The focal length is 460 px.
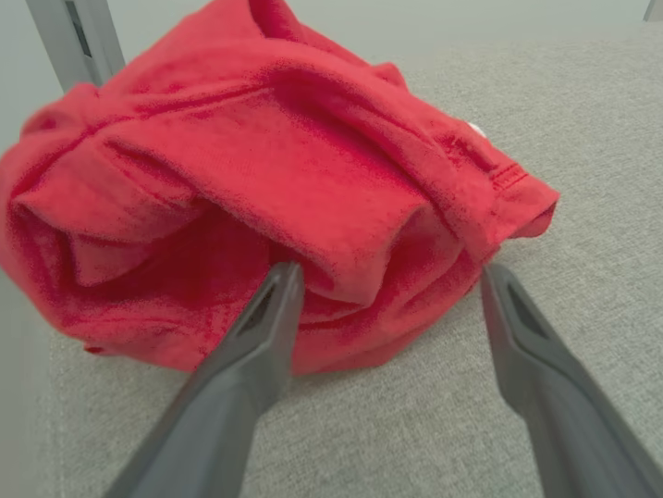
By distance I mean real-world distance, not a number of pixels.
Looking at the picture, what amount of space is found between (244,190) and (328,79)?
0.117 feet

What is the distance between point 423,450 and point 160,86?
13.8 cm

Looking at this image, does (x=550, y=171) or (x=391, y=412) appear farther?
(x=550, y=171)

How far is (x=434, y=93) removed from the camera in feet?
1.082

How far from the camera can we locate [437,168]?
12.2cm

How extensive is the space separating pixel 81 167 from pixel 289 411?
0.347 feet

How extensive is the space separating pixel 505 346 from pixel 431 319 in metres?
0.073

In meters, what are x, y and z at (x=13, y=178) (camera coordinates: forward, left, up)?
(0.120, 0.079, 0.018)

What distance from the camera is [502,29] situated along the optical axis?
76.0 cm

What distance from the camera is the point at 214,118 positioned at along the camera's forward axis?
0.117m

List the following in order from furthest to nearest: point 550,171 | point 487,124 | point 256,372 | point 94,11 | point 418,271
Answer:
point 94,11 > point 487,124 > point 550,171 > point 418,271 > point 256,372

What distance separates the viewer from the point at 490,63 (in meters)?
0.373

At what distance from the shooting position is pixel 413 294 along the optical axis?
0.143 m

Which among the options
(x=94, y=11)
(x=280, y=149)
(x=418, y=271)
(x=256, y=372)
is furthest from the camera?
(x=94, y=11)

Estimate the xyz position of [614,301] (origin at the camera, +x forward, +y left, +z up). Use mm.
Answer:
(181, -123, -22)

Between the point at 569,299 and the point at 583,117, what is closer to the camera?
the point at 569,299

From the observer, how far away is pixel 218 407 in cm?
7.3

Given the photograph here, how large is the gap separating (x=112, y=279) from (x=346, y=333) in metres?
0.071

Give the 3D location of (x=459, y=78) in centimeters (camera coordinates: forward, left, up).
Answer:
(35.1, -10.1, 13.5)

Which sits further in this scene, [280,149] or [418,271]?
[418,271]

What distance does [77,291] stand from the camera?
0.133 meters

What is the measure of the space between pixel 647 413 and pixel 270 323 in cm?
14.4

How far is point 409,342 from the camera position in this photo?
165 millimetres
